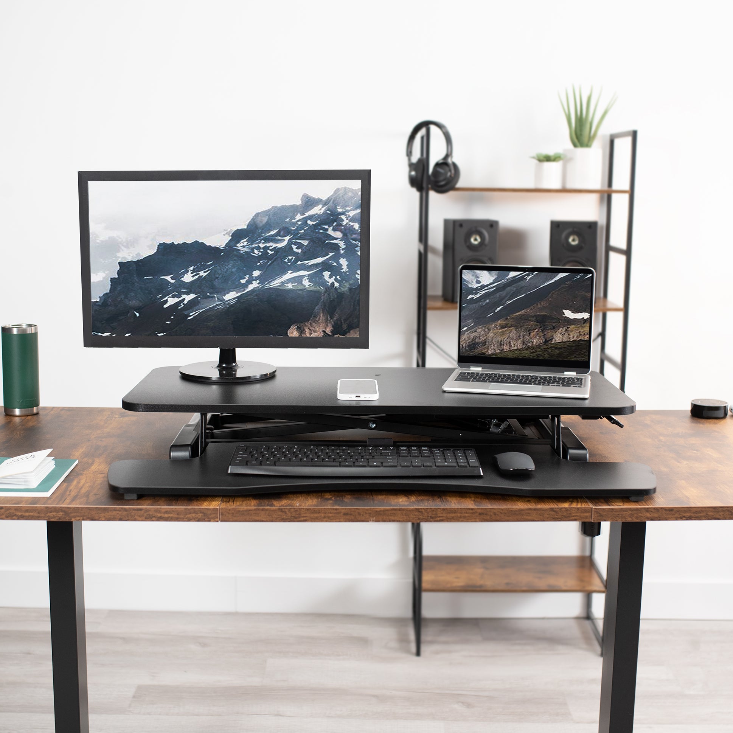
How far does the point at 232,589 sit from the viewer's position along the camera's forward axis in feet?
9.62

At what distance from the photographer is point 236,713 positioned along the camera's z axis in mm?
2323

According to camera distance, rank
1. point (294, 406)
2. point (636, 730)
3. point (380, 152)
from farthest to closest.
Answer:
point (380, 152)
point (636, 730)
point (294, 406)

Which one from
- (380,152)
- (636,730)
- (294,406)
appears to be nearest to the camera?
(294,406)

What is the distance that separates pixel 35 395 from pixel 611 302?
1.77 metres

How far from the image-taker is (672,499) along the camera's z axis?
1.55 m

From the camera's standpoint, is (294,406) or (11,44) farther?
(11,44)

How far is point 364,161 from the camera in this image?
8.79ft

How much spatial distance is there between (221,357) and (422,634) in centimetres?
139

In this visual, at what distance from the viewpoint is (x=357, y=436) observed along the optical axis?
75.6 inches

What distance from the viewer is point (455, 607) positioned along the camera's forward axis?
9.57 ft

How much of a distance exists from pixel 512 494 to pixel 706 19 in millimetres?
1916

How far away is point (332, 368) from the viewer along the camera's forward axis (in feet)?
6.79

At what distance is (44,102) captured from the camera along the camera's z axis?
2.67 meters

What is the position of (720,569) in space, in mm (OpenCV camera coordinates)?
(1286, 739, 2951)

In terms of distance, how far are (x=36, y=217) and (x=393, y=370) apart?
1.45 metres

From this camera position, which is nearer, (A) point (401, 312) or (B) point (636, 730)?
(B) point (636, 730)

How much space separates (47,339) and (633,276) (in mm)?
2029

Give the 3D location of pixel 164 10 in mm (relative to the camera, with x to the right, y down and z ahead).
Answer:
(-646, -1140, 2615)

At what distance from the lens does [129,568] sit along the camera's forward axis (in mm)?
2958

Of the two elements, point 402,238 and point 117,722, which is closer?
point 117,722

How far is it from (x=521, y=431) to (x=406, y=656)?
110 cm

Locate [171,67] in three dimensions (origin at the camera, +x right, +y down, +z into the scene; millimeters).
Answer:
(-630, -969, 2645)
